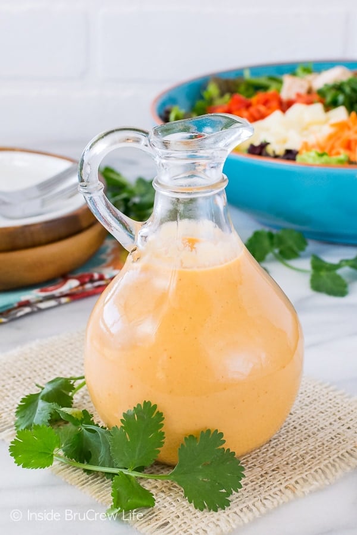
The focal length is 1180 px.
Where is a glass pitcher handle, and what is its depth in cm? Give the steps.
Location: (97, 187)
Edges: (107, 131), (123, 246)
Size in the image = sqrt((123 - 107)^2 + (246 - 131)^2) = 116 px
Real size: about 5.5 cm
Depth = focal length * real size / size in the image = 1180 * 5.5 / 116 = 55.9 cm
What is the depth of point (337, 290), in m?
0.827
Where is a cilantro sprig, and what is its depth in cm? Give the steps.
Location: (121, 450)
Edges: (16, 419), (241, 484)
Size in the image = sqrt((241 - 16)^2 + (484 - 419)^2) = 234 px
Real size: about 10.9 cm
Depth = focal length * real size / size in the image = 1180 * 10.9 / 234 = 55.0 cm
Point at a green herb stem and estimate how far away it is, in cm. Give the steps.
Location: (109, 469)
Edges: (55, 458), (169, 478)
Size in the image = sqrt((169 - 55)^2 + (478 - 458)^2) = 116 px
Real size: about 5.5 cm
Depth = focal length * real size / size in the image = 1180 * 5.5 / 116 = 55.9 cm
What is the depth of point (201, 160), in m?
0.543
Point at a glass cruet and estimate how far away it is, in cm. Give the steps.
Location: (188, 299)
Edges: (157, 126), (238, 454)
Size in the image = sqrt((238 - 157)^2 + (454 - 126)^2) = 338 px
Real size: about 15.9 cm
Depth = focal length * real size / size in the image = 1180 * 15.9 / 338 = 55.5 cm
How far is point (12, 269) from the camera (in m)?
0.800
